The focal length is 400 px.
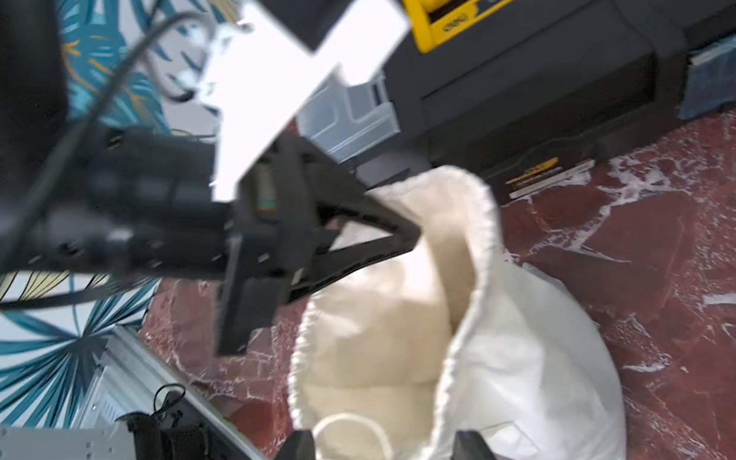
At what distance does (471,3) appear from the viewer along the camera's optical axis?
32.6 centimetres

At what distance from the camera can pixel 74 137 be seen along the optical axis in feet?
0.456

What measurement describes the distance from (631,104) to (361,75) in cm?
26.8

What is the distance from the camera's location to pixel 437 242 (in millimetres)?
227

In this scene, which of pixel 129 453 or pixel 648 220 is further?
pixel 129 453

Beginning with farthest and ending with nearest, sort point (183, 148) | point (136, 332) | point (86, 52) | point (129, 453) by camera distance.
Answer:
point (136, 332) → point (86, 52) → point (129, 453) → point (183, 148)

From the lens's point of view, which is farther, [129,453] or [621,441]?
[129,453]

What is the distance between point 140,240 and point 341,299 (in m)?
0.112

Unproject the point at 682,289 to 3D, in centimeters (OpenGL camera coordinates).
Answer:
(28.7, -5.0, -35.8)

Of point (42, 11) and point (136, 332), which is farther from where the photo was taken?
point (136, 332)

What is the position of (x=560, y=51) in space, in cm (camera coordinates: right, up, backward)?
(13.7, 11.9, -27.9)

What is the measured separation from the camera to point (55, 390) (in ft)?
2.401

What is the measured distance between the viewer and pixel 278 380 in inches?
22.18

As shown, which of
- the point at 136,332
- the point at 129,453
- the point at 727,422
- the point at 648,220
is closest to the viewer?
the point at 727,422

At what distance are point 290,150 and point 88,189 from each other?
7.4cm

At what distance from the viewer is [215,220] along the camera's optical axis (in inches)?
6.24

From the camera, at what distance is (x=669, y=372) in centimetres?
35.2

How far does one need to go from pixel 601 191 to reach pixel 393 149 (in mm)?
237

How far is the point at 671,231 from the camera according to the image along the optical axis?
372mm

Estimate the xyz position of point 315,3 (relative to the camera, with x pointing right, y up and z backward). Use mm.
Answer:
(-17, 67, -127)

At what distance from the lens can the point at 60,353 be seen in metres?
0.722

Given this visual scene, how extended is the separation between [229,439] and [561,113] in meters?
0.563

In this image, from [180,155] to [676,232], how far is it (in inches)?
16.59
